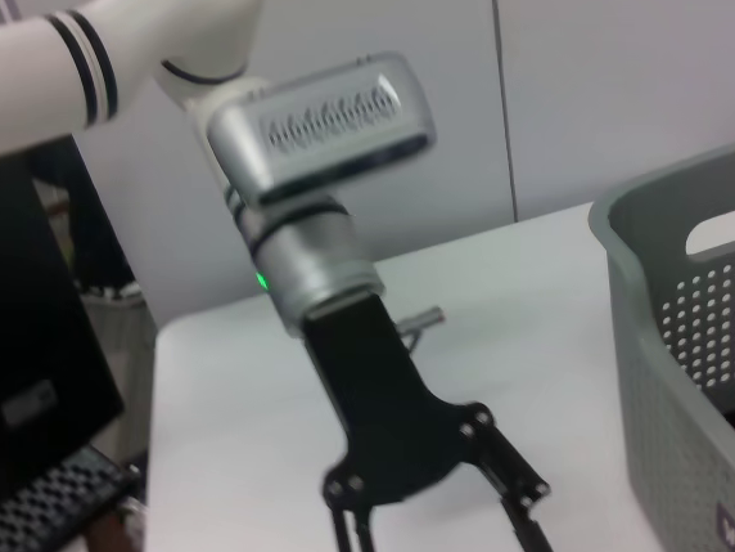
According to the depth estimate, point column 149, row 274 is 79.1 cm from the camera.
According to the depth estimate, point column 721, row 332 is 47.8 cm from the camera.
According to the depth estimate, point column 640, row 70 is 74.2 cm from the camera.
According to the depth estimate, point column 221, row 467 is 57.8 cm from the camera.
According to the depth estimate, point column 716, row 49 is 74.4 cm from the camera.
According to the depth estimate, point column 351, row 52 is 69.2 cm from the camera.
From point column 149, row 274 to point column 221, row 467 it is 28.0 cm.
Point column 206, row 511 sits 54.6 cm from the camera.
